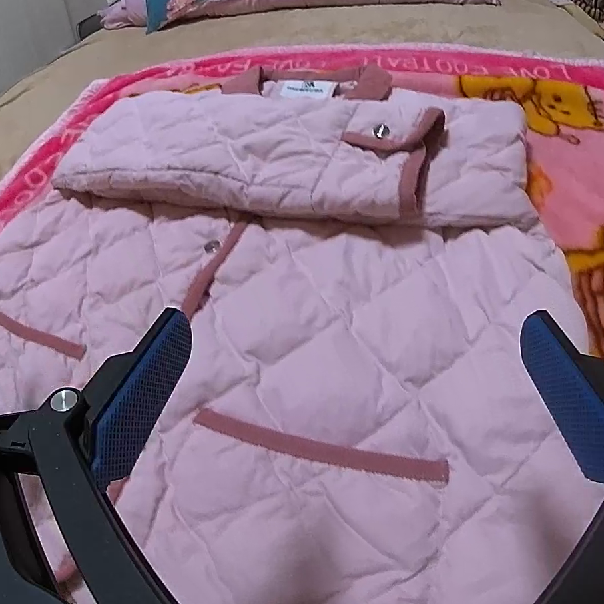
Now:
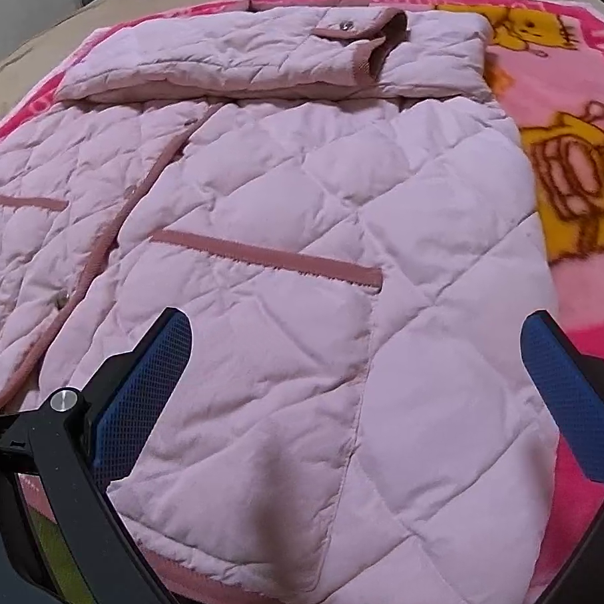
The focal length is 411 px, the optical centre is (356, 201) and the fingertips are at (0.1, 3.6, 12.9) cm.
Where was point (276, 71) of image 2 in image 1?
[309, 197]
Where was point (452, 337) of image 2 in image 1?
[517, 524]
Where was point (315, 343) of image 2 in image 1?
[392, 544]
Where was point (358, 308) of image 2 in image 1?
[431, 508]
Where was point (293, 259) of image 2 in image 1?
[358, 456]
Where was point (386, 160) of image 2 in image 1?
[445, 328]
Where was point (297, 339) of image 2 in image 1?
[372, 541]
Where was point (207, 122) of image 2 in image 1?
[233, 253]
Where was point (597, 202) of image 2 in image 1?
out of view
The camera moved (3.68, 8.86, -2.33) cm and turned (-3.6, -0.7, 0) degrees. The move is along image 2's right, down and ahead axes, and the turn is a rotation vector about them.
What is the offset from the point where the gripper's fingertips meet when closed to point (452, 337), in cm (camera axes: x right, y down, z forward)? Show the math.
Match in image 1: (517, 524)
Lens distortion: too large to triangulate
Depth ~ 17.5 cm
Right of the camera ~ 4.3 cm
Down from the camera ~ 6.2 cm
From the fingertips = (right, down, depth) - fingertips = (4.3, 6.2, 17.5) - (0.1, 3.6, 12.9) = (4.2, 2.6, 4.6) cm
Between the fingers? no
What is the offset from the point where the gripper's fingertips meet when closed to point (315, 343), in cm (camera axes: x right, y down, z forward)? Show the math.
Match in image 1: (392, 544)
Lens distortion: too large to triangulate
Depth ~ 17.6 cm
Right of the camera ~ -1.8 cm
Down from the camera ~ 6.4 cm
From the fingertips = (right, down, depth) - fingertips = (-1.8, 6.4, 17.6) - (0.1, 3.6, 12.9) = (-1.9, 2.8, 4.7) cm
Between the fingers? no
